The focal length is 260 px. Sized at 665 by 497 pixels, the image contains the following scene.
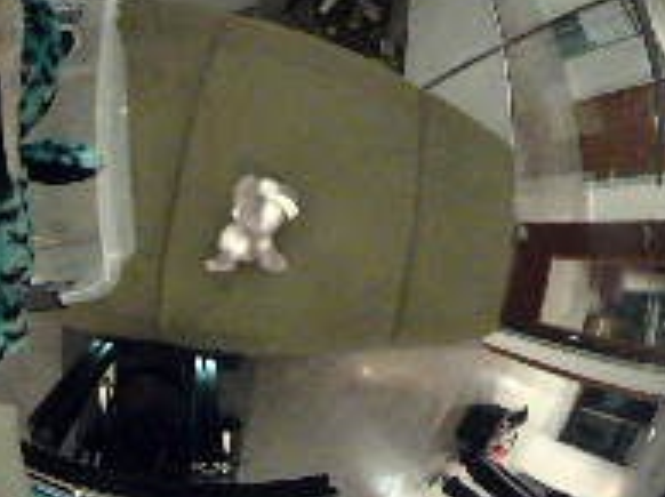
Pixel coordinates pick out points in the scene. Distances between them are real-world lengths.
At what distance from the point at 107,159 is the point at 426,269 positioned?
732mm

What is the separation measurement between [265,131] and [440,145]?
51.3 centimetres

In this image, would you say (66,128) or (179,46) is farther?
(179,46)

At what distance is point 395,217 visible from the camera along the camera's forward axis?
64.0 cm

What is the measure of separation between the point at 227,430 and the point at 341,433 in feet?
2.880

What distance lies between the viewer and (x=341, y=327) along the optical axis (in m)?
0.598

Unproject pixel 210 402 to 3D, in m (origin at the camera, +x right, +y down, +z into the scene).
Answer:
(-0.218, 0.302, 0.417)

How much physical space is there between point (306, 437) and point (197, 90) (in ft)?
4.884

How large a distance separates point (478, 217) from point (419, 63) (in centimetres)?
329.9

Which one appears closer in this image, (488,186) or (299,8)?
(488,186)

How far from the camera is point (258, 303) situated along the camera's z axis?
1.652 ft

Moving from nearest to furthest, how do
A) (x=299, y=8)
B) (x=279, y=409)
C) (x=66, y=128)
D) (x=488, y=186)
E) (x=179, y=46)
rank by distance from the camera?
(x=66, y=128), (x=179, y=46), (x=488, y=186), (x=279, y=409), (x=299, y=8)

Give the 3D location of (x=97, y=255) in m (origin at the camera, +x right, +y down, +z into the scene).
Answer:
(-0.422, 0.024, 0.348)

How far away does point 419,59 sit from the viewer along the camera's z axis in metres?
2.966

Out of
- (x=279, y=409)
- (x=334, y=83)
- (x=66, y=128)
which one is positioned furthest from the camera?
(x=279, y=409)

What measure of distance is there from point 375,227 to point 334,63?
0.414 m

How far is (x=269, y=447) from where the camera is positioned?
3.494 feet

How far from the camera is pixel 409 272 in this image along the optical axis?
26.66 inches

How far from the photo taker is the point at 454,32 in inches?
95.68

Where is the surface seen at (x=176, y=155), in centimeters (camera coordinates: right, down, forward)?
(-28.9, -17.2, 40.4)

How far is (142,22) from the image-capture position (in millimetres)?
319

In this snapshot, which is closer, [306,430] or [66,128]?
[66,128]

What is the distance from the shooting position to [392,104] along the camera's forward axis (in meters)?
0.616
